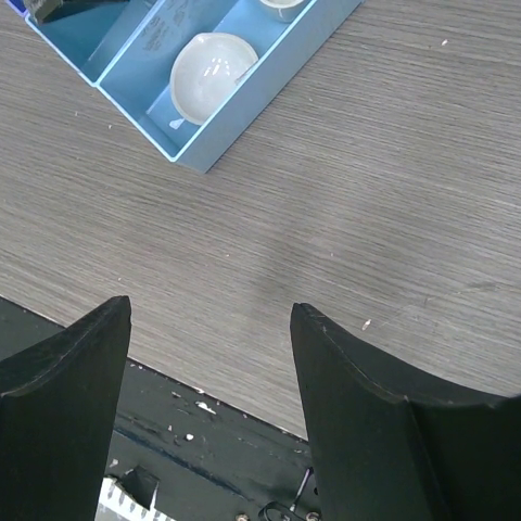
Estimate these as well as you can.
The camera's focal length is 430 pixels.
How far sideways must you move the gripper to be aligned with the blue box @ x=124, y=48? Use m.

About 0.055 metres left.

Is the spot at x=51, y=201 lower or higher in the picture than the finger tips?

The spot at x=51, y=201 is higher in the picture.

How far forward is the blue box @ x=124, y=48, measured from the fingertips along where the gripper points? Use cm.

The blue box @ x=124, y=48: 18.3 centimetres.

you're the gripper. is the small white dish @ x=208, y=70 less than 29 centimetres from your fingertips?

yes

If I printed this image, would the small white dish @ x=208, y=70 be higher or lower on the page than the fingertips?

The small white dish @ x=208, y=70 is higher in the image.

